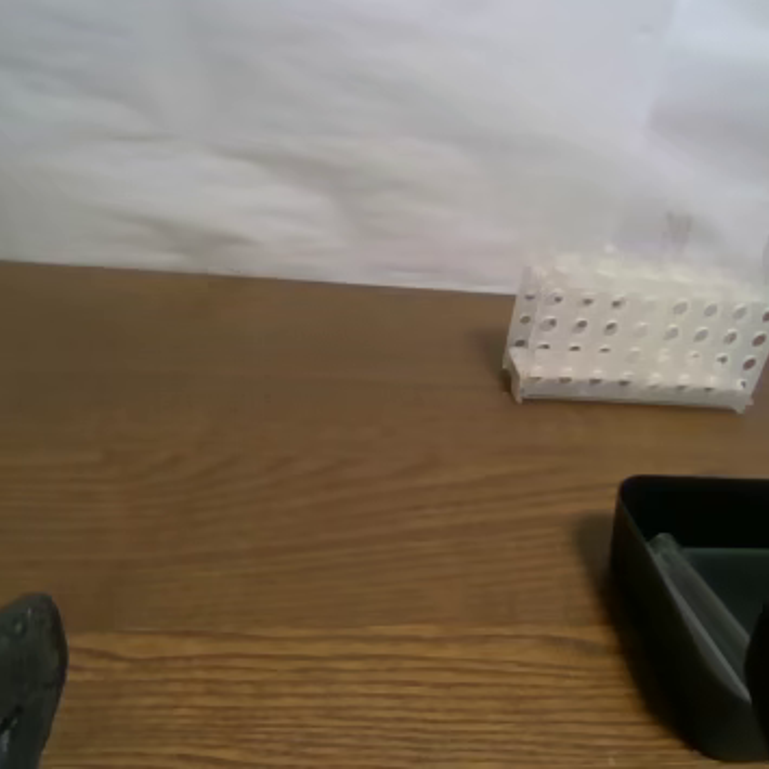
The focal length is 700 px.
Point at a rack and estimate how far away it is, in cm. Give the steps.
Position in the image: (644, 334)
Endpoints: (642, 402), (647, 266)
Span in the image = sqrt((647 - 642)**2 + (402 - 266)**2) = 136 px
Actual span ~ 9.8 cm
Distance = focal length * actual span / span in the image = 700 * 9.8 / 136 = 50.4 cm
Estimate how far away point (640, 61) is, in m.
0.568
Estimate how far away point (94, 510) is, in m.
0.351
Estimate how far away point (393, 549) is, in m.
0.352
